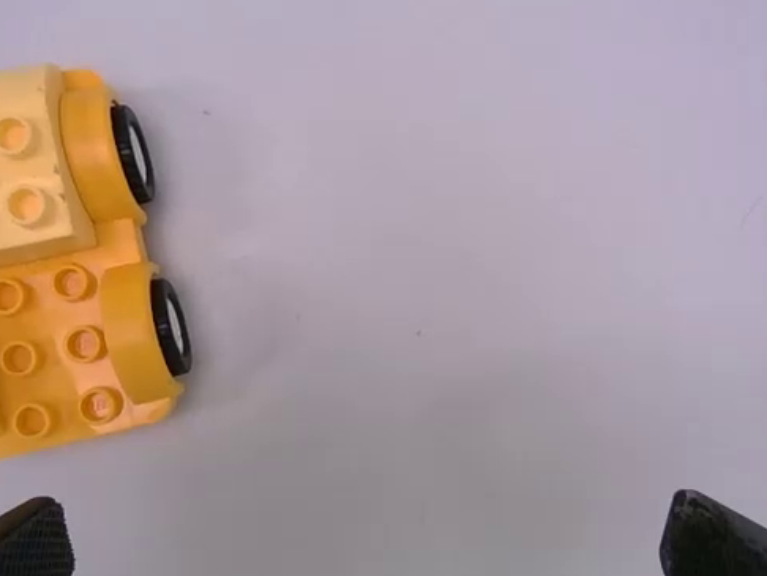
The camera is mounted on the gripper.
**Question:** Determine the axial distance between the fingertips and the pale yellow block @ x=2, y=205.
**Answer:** around 2.5 in

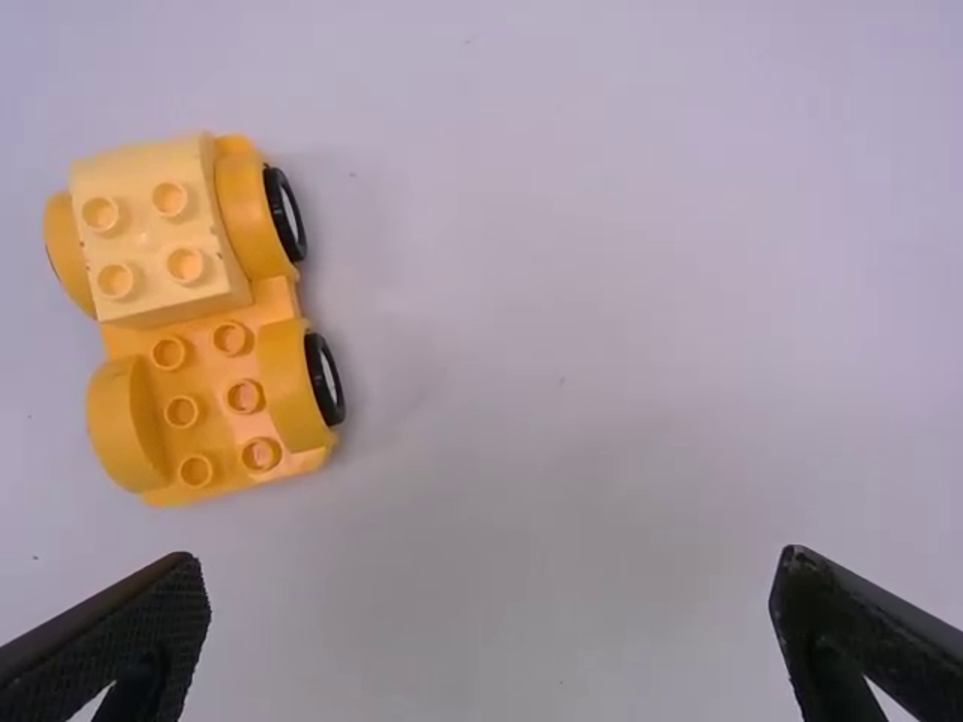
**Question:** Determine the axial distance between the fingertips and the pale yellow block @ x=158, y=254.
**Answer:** around 2.6 in

